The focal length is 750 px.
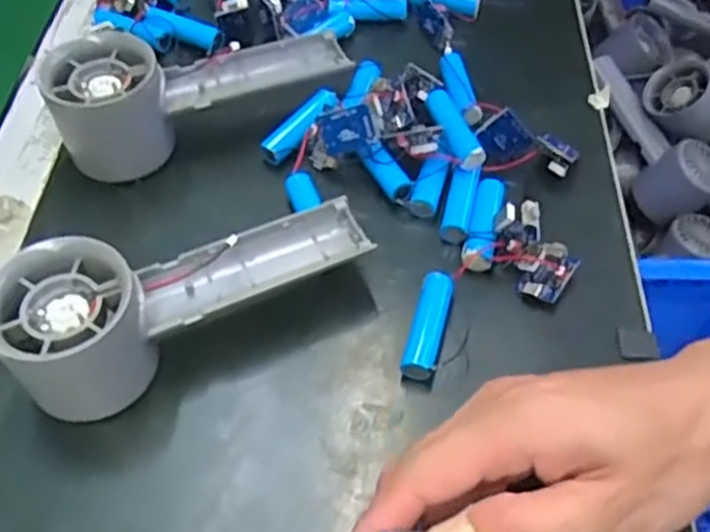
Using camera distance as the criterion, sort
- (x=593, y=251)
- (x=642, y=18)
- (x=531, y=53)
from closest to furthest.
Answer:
(x=593, y=251) < (x=531, y=53) < (x=642, y=18)

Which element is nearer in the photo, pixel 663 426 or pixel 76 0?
pixel 663 426

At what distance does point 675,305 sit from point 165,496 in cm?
38.0

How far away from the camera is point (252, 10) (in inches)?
18.13

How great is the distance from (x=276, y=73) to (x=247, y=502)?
0.764 feet

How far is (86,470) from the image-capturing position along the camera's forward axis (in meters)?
0.316

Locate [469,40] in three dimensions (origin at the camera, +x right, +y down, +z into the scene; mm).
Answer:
(71, -140, 461)

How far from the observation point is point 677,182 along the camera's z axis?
0.616m

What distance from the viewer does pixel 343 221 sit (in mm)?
352

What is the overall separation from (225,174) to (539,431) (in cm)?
24.1

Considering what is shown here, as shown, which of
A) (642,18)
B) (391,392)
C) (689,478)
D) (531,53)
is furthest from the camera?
(642,18)

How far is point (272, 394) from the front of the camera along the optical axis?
0.328m

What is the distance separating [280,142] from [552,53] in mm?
195

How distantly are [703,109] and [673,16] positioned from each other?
0.115m

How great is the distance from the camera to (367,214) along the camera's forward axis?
383 millimetres

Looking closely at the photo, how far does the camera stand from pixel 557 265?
1.149 feet

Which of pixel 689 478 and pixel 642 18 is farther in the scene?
pixel 642 18

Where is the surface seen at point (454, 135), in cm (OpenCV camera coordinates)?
(5.2, -6.7, 38.4)

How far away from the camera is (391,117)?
402mm

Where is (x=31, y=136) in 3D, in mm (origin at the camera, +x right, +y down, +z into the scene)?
(-179, -72, 420)

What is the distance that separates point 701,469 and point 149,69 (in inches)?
12.17

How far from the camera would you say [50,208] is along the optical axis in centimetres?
40.2
